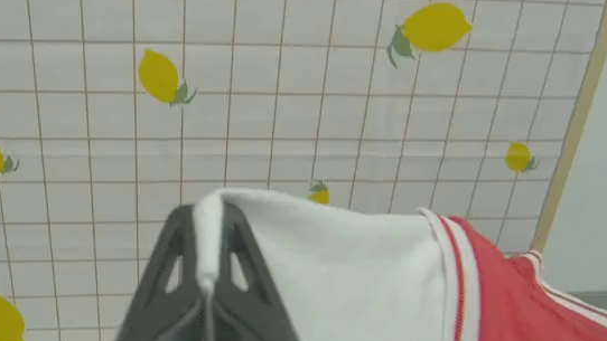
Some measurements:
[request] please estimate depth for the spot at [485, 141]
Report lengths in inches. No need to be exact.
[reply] 27
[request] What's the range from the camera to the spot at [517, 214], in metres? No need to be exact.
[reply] 0.73
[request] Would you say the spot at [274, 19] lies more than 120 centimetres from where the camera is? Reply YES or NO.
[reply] NO
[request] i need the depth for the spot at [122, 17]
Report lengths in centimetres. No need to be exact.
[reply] 50
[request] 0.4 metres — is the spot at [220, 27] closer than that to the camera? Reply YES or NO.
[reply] NO
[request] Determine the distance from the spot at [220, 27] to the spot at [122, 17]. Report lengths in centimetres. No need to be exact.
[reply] 10
